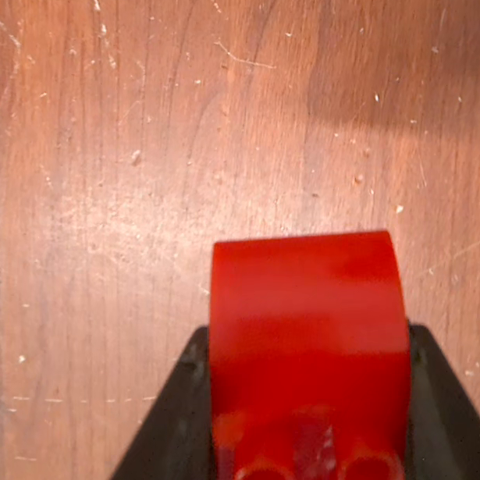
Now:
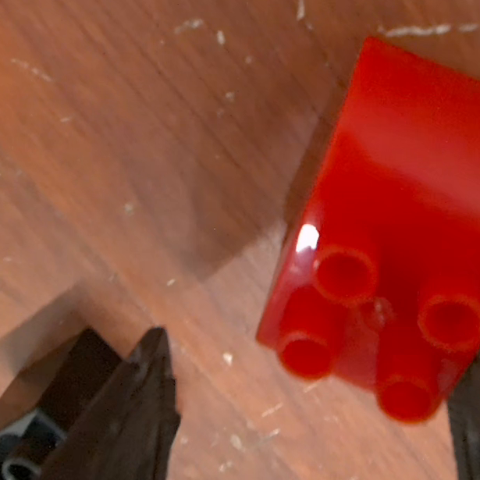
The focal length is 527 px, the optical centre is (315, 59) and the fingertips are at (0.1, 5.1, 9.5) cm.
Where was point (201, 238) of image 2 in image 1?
[59, 300]
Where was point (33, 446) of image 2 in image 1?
out of view
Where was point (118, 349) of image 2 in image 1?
out of view
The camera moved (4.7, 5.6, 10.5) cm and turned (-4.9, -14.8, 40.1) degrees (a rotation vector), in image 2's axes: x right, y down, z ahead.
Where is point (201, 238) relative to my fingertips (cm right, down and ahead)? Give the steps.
Match in image 1: (59, 300)
Lens distortion: small, but non-square pixels can throw off triangulation
Estimated depth ≈ 10.7 cm
Right of the camera ≈ -2.3 cm
Down from the camera ≈ 3.4 cm
From the fingertips = (right, down, depth) − fingertips = (-2.3, 3.4, 10.7) − (0.1, 5.1, 9.5) = (-2.4, -1.7, 1.2) cm
If I closed now, would that point be between the fingertips? no
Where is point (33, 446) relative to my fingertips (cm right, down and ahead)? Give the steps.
Match in image 1: out of view, so can't triangulate
Estimated depth ≈ 10.3 cm
Right of the camera ≈ -5.5 cm
Down from the camera ≈ 7.1 cm
From the fingertips = (right, down, depth) − fingertips = (-5.5, 7.1, 10.3) − (0.1, 5.1, 9.5) = (-5.6, 2.0, 0.8) cm
If I closed now, would that point be between the fingertips? no
